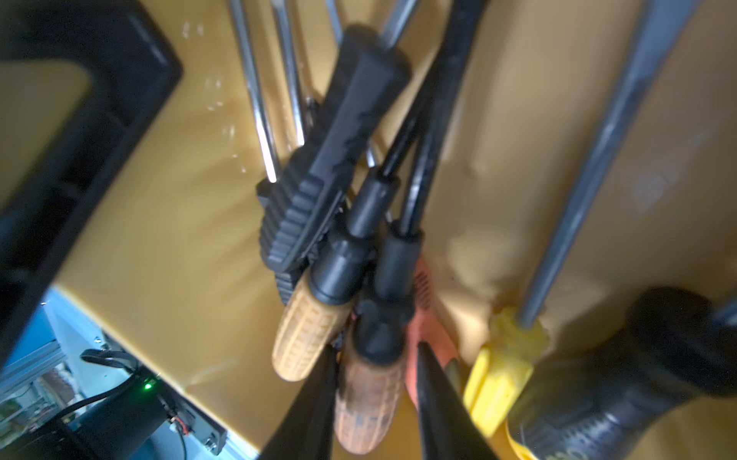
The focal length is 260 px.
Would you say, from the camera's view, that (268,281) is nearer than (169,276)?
No

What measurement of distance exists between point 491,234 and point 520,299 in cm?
2.8

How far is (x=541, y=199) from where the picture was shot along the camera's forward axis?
0.078 meters

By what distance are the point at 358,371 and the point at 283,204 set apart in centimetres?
5.3

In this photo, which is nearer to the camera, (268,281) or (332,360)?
(332,360)

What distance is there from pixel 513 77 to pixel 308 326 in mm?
88

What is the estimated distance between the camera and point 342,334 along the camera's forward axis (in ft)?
0.299

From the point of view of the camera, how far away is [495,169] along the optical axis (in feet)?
0.261

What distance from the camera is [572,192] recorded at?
2.73 inches

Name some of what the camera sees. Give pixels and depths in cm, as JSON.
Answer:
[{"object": "screwdriver", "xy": [370, 398], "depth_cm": 8.2}, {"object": "yellow-handled", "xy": [498, 381], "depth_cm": 9.2}]

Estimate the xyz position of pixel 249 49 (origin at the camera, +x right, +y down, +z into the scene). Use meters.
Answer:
(-0.035, -0.049, 0.077)

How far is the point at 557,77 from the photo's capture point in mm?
62

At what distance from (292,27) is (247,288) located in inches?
3.54

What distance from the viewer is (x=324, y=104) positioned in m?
0.062

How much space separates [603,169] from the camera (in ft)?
0.203

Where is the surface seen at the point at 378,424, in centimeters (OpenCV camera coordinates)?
(0.4, 6.2, 8.6)

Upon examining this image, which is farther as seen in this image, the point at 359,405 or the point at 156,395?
the point at 156,395

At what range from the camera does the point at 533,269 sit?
0.297ft
